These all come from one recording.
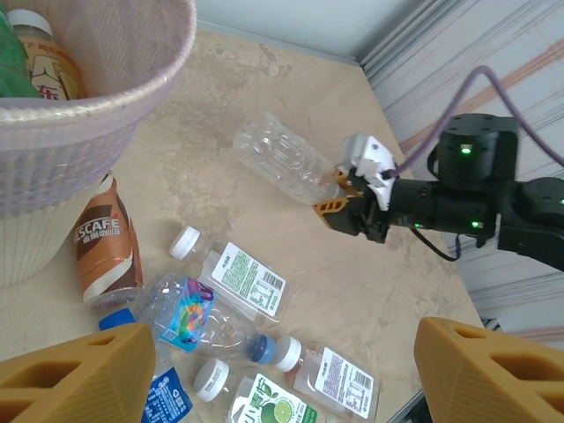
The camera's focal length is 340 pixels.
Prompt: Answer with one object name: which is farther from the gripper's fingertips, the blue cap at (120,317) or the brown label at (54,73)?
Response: blue cap

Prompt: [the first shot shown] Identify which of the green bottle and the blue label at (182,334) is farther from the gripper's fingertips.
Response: blue label

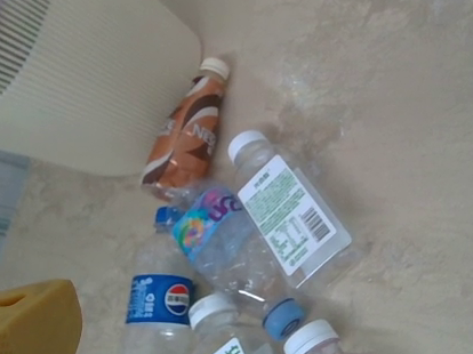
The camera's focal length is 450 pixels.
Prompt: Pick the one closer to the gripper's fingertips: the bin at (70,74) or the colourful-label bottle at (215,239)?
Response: colourful-label bottle

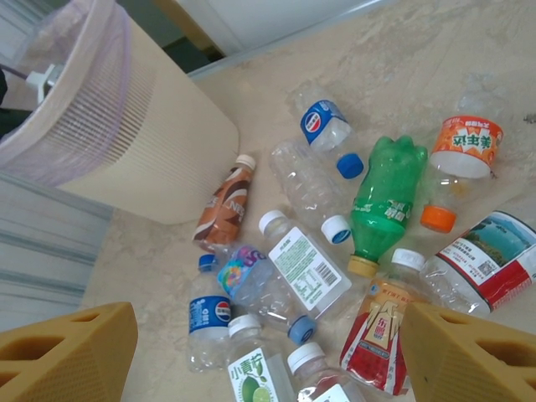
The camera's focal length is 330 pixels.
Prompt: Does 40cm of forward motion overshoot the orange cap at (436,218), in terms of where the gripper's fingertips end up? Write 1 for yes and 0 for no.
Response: 1

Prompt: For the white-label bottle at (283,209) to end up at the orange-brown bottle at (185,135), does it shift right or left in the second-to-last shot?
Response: left

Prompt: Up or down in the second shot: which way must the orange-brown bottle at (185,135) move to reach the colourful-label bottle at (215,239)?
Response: down

